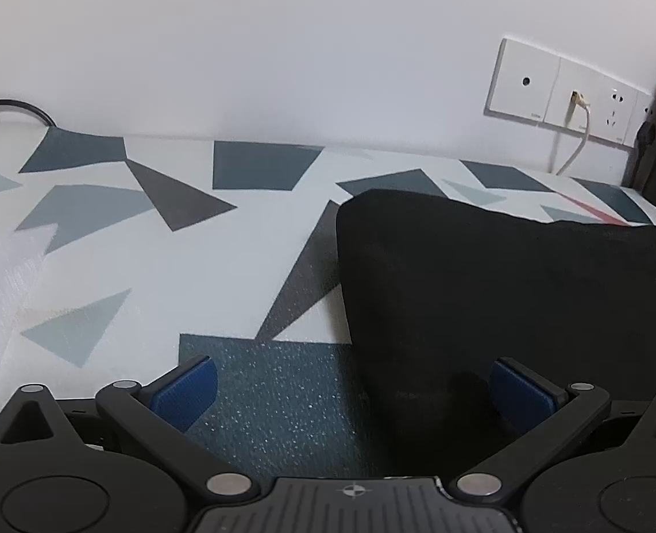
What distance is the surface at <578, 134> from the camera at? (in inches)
19.4 in
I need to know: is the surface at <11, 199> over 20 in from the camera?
no
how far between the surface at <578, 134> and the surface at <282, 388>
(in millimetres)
533 mm
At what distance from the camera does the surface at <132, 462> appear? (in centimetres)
6.4 cm
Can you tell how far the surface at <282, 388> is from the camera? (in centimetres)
17.8 cm
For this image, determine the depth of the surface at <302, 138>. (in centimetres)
43.6 cm
